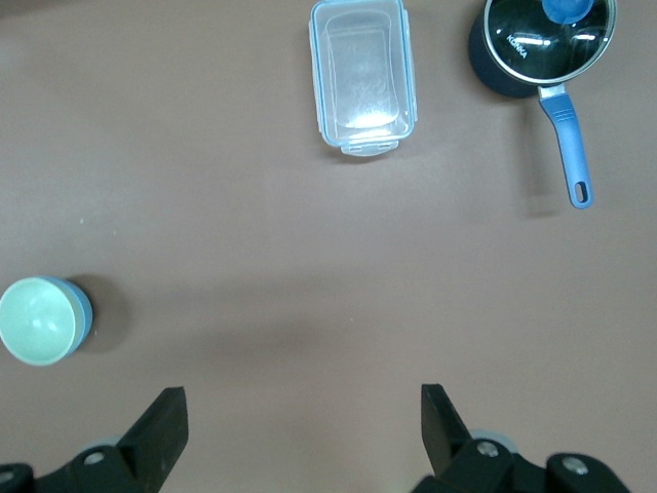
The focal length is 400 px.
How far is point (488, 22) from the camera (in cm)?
52.0
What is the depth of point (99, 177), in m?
0.651
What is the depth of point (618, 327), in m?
0.638
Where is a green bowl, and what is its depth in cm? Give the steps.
Location: (36, 320)
Edge pixels: (46, 276), (46, 365)
Span in pixels = 365 - 276 = 89 px
Actual span: about 14.0 cm
Depth = focal length * actual span / span in pixels = 400 * 14.0 / 89 = 62.9 cm
